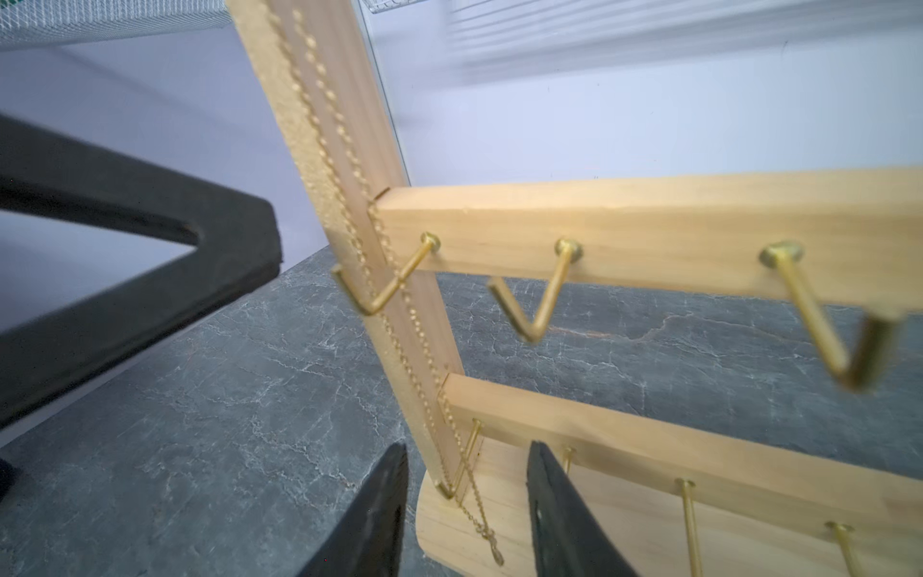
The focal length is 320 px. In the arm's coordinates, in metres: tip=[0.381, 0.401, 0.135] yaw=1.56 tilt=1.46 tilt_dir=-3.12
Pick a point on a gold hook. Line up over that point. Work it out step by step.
Gold hook: pixel (568, 249)
Where the gripper would land: below the image
Gap right in the image ≈ 0.037 m
Gap up in the image ≈ 0.016 m
Image right, in the arm's axes = (cos(yaw), sin(yaw)) = (cos(1.56), sin(1.56)) = (0.011, 1.000)
Image up, in the arm's axes = (-sin(yaw), cos(yaw)) = (-1.000, 0.011)
Move = gap right · image right + gap up · image up = 0.037 · (0.011, 1.000) + 0.016 · (-1.000, 0.011) = (-0.016, 0.037) m
New position = tip + move = (0.381, 0.401) + (-0.016, 0.037) = (0.365, 0.438) m
Distance to move = √((-0.016)² + 0.037²) = 0.040 m
Lined up before the move (within 0.02 m)? 0.040 ≥ 0.02, so no
